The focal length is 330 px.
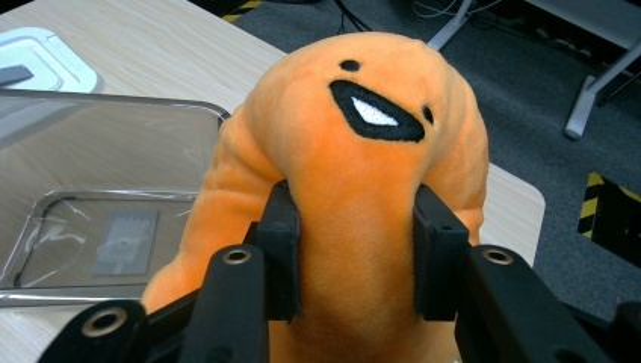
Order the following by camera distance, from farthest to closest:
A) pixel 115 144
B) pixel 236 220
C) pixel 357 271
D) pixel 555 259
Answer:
pixel 555 259 → pixel 115 144 → pixel 236 220 → pixel 357 271

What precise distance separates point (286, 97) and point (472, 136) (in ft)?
0.182

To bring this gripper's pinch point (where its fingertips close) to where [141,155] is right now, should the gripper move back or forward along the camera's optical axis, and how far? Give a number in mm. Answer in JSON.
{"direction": "forward", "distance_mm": 211}

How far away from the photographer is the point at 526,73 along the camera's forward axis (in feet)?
5.551

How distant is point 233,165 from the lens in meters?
0.107

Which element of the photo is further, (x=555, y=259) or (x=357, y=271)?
(x=555, y=259)

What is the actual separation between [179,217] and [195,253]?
0.269 m

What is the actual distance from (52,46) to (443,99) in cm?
57.5

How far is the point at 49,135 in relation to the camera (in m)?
0.298

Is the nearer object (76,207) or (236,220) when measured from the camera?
(236,220)

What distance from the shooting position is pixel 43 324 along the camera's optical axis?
29.1 centimetres

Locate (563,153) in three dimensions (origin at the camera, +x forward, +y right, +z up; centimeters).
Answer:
(141.6, 105.6, 12.0)

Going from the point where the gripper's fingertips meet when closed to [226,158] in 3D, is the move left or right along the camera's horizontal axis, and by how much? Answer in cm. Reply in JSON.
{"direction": "left", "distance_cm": 4.0}

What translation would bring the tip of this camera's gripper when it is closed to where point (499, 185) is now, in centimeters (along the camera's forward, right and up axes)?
(33.9, 23.9, 0.1)

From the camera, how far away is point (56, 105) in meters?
0.268

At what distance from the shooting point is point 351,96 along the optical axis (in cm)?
8.2

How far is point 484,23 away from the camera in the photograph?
188.6cm

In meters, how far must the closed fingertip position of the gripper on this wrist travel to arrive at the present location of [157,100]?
0.228

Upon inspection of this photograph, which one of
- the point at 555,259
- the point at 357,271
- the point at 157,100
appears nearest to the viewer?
the point at 357,271

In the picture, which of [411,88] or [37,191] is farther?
[37,191]

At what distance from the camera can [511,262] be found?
6.7cm

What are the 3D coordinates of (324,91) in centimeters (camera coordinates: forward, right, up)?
(8.2, 0.1, 2.2)

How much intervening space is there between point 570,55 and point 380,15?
1113 millimetres

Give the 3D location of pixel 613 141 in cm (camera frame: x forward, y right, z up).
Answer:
(150.2, 135.0, 18.3)

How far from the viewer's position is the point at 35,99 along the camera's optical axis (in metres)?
0.262

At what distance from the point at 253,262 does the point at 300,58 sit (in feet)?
0.185

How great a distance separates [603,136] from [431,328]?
193.3cm
